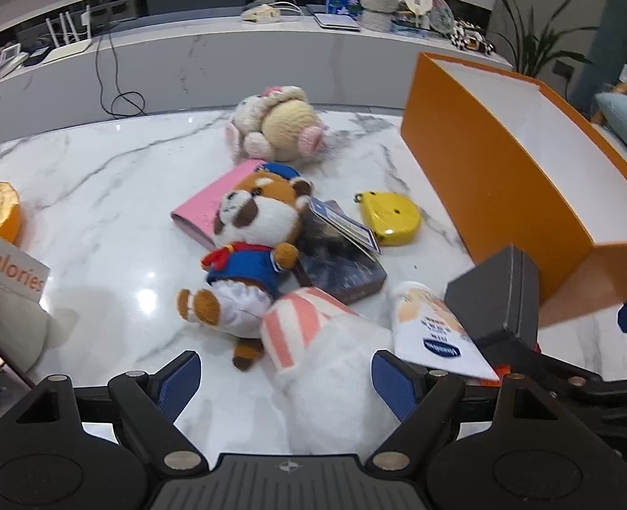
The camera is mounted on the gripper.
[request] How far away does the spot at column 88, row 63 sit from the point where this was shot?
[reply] around 95.0 cm
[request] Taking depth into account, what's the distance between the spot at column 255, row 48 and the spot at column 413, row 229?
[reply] around 107.7 cm
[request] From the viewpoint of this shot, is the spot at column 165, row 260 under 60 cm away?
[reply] yes
